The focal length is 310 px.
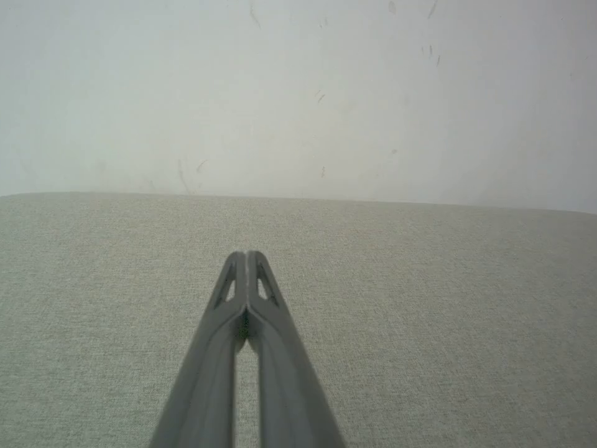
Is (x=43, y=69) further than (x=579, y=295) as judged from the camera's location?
Yes

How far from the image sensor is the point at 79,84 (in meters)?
0.432

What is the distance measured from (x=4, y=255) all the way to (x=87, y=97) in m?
0.307

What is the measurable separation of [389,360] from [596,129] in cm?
72.8

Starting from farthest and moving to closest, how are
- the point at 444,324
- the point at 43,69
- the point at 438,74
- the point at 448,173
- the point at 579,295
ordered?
the point at 448,173
the point at 438,74
the point at 43,69
the point at 579,295
the point at 444,324

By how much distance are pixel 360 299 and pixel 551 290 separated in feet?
0.608

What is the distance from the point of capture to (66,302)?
0.219 m

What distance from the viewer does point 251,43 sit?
1.475ft

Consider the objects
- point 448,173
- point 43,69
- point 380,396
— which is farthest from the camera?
point 448,173

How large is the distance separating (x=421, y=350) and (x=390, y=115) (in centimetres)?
43.5

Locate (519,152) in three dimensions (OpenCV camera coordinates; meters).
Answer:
(0.429, -0.140, 0.644)

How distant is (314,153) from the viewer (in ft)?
1.870

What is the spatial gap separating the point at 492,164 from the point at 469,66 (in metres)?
0.209

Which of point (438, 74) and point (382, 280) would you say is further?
point (438, 74)

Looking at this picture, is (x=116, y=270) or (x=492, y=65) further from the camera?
(x=492, y=65)

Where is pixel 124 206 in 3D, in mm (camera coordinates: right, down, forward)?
(-223, -21, 366)

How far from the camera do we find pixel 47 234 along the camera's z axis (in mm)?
295

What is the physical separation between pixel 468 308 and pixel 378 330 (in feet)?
0.283

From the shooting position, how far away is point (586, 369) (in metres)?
0.235

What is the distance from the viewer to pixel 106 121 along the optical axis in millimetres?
472

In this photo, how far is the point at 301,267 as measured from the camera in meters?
0.286

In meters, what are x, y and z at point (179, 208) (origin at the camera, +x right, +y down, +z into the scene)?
(-0.153, -0.019, 0.376)

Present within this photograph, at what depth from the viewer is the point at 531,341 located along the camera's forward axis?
25.0cm
